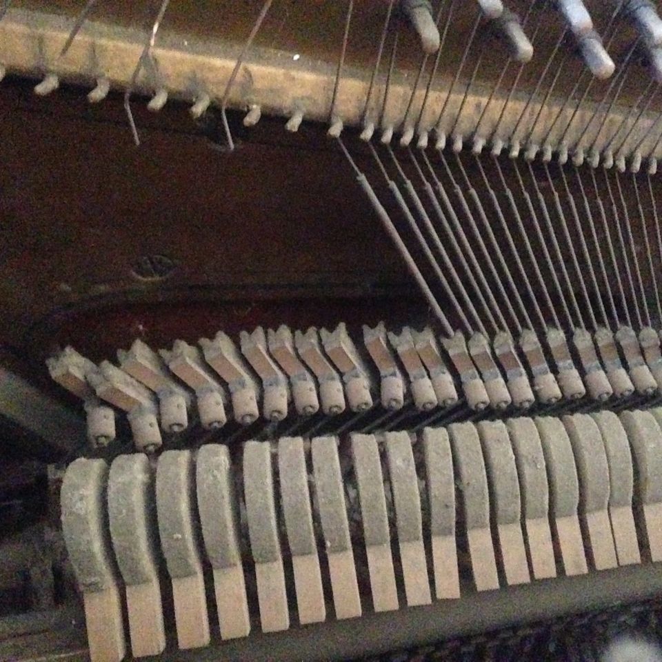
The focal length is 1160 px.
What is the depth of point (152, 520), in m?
0.407
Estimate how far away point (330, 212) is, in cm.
50.2
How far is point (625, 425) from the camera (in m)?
0.454
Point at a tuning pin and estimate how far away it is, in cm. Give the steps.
Location: (514, 36)
Opposite edges: (503, 10), (527, 61)
Apparent span = √((527 - 503)² + (61 - 10)²) = 56 px
Real span ≈ 2.0 cm
Distance = focal length × real span / apparent span = 1160 × 2.0 / 56 = 41.4 cm
